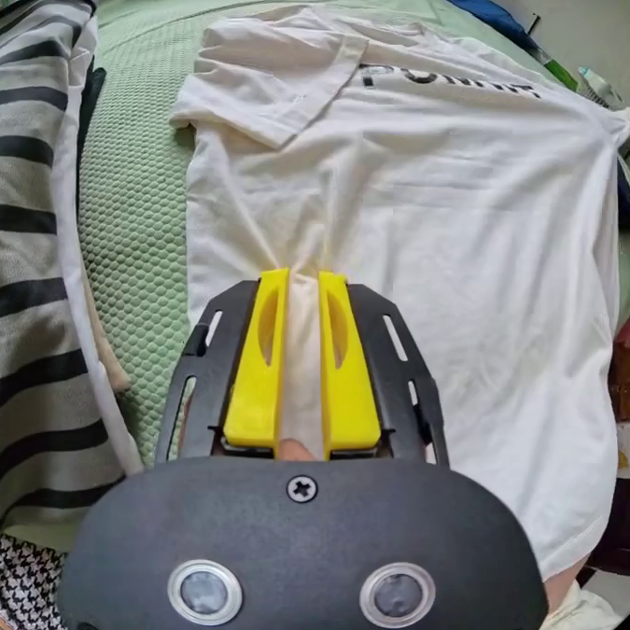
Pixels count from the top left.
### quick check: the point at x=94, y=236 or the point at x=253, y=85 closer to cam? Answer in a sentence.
The point at x=94, y=236 sits closer.

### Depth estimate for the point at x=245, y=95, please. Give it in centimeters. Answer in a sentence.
That's 17.4 cm.

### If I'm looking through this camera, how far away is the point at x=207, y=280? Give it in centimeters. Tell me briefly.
Approximately 15.2 cm.

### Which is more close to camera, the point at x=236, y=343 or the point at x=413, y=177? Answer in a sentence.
Pretty sure it's the point at x=236, y=343.

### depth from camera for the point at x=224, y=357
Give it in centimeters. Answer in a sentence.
Its depth is about 8.1 cm.

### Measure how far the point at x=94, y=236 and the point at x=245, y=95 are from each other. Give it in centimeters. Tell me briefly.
~17.3 cm

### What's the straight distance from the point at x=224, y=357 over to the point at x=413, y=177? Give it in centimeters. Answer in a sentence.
They're about 18.9 cm apart.

